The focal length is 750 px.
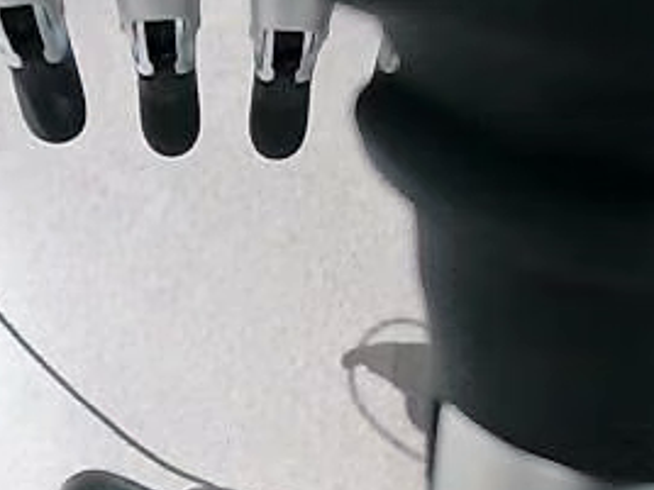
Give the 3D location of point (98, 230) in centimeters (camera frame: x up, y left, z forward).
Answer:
(1.5, 19.6, 62.6)

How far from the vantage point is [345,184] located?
2.309ft

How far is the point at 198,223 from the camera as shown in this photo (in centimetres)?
65.4

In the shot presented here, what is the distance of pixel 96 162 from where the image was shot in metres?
0.642

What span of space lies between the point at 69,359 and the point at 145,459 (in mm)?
104

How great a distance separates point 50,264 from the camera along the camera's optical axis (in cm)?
60.2

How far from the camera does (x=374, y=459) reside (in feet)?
2.092

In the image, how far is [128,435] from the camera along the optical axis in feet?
1.909

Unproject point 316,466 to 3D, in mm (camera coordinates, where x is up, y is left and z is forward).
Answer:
(-188, 9, 622)

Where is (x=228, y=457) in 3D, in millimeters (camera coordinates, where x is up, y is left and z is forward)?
(-176, 82, 603)

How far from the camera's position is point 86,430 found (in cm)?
57.3

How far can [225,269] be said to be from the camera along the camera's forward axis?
64.9cm

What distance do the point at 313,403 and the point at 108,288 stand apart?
0.202m

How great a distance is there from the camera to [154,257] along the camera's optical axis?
0.634m
